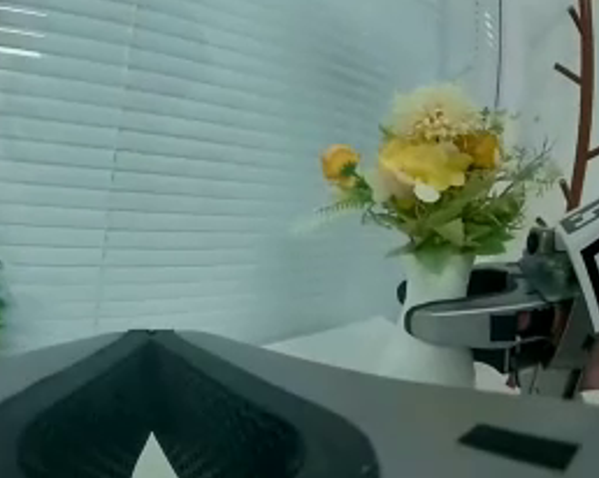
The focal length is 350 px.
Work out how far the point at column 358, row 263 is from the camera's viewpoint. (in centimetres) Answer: 61.2 cm
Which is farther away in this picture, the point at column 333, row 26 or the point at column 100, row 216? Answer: the point at column 333, row 26
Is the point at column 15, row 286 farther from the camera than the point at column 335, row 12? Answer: no
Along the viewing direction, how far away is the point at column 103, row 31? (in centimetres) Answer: 23.7 cm
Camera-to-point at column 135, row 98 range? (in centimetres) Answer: 28.0 cm
